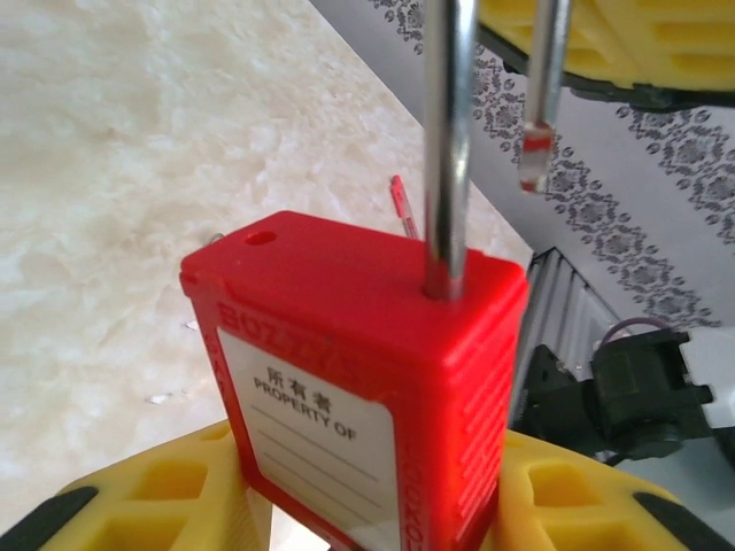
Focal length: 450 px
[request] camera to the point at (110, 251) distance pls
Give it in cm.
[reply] Roughly 27.9cm from the viewpoint.
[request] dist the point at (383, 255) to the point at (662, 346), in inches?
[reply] ~14.8in
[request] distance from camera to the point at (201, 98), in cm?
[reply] The depth is 38.9cm.
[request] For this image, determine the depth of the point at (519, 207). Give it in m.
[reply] Around 0.663m.
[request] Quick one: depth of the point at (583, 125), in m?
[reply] 0.573m.
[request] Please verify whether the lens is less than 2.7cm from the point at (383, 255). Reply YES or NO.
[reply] NO.
